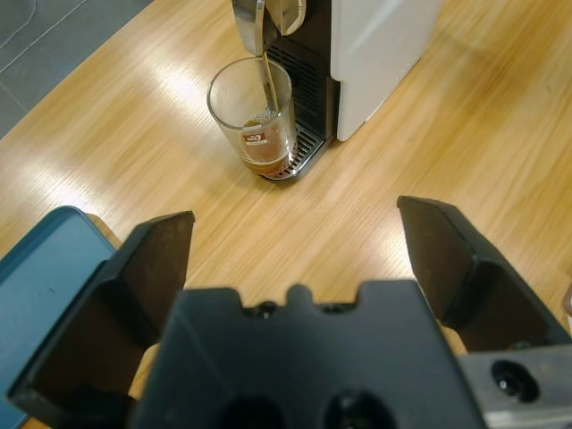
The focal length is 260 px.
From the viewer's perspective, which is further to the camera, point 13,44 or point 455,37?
point 13,44

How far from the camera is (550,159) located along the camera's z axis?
28.6 cm

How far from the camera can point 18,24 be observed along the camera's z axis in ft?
5.49

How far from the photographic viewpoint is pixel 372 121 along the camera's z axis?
0.32 meters

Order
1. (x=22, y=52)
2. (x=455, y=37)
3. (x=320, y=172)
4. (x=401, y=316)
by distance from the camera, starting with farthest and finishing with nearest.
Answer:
(x=22, y=52) → (x=455, y=37) → (x=320, y=172) → (x=401, y=316)

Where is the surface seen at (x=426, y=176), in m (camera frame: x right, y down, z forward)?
(0.150, -0.062, 0.296)

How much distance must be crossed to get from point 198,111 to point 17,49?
2.29 metres

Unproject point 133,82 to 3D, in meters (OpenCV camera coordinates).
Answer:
(-0.229, -0.215, 0.380)

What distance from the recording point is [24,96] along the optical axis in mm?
1455

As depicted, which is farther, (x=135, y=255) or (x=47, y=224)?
(x=47, y=224)

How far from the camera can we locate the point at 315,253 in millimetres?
285

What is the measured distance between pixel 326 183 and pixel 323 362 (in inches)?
10.83

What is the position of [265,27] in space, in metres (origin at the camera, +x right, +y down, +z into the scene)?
(-0.017, -0.135, 0.174)

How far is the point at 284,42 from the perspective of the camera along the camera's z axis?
210 millimetres

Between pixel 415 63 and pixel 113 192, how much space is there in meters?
0.42

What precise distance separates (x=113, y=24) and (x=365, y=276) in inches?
83.94

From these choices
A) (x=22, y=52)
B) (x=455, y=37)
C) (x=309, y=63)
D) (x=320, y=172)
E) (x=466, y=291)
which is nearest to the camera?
(x=466, y=291)

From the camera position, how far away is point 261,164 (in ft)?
0.88

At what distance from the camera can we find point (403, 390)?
0.04 meters

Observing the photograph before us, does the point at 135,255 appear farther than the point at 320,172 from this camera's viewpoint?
No

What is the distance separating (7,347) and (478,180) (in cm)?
55.7

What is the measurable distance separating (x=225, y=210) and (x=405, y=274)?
20.9cm

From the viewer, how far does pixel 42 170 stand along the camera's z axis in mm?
354
